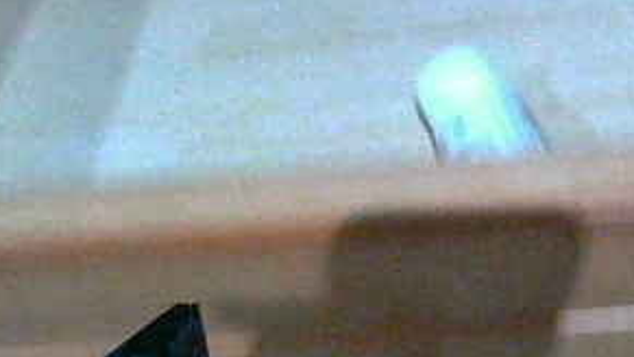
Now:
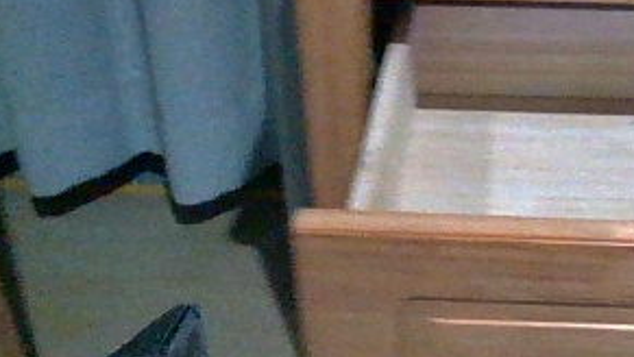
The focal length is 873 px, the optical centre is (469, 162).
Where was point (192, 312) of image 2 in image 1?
on the gripper
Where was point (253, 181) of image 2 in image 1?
hidden
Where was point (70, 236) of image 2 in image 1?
hidden
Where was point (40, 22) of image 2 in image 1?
out of view
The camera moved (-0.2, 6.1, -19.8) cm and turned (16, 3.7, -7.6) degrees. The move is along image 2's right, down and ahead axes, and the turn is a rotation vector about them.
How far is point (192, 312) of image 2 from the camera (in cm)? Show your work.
Match in image 1: it moves with the camera, so can't triangulate
Depth by eye ≈ 9.7 cm
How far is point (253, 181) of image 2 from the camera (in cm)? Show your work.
Match in image 1: hidden, so can't triangulate
Depth by eye ≈ 100.8 cm
